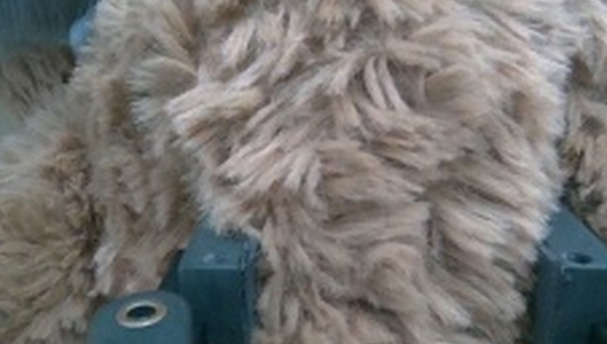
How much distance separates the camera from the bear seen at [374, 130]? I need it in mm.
76
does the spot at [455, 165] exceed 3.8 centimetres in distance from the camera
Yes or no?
yes
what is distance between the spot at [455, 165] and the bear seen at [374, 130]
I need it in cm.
1.2
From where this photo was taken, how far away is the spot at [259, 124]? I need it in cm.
7.8
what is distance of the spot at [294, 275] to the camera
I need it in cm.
7.5
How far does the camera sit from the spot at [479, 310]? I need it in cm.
7.6
